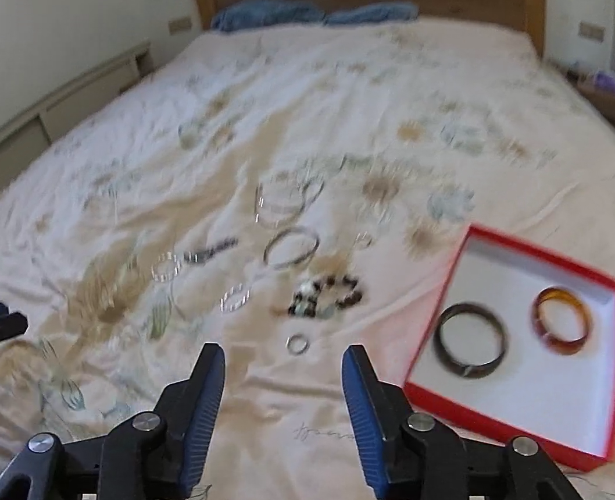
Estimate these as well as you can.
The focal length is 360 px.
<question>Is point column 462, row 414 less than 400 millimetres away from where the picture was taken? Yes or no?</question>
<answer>yes</answer>
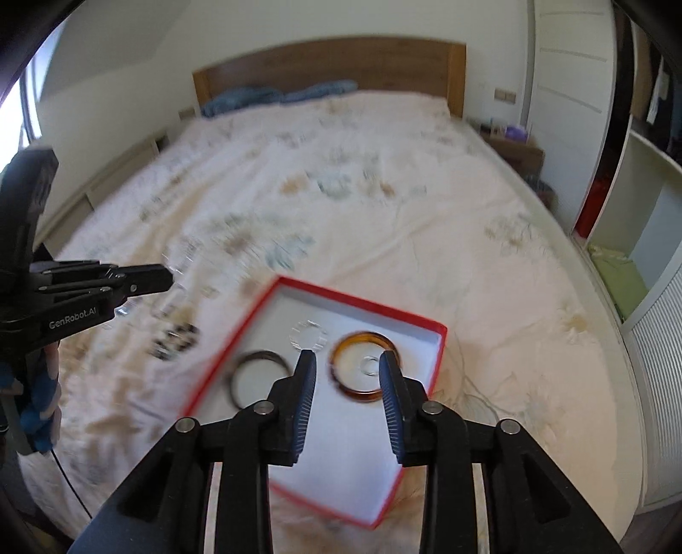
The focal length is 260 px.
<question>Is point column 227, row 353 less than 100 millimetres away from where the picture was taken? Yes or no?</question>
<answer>no</answer>
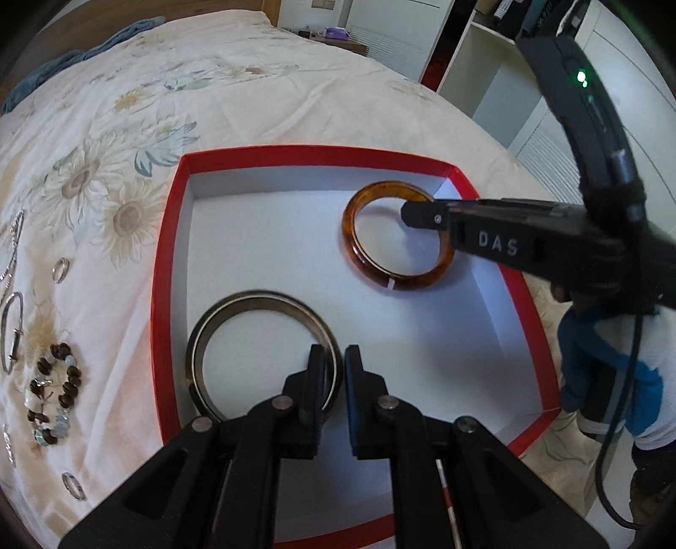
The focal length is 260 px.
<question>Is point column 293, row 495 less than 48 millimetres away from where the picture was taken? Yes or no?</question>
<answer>no</answer>
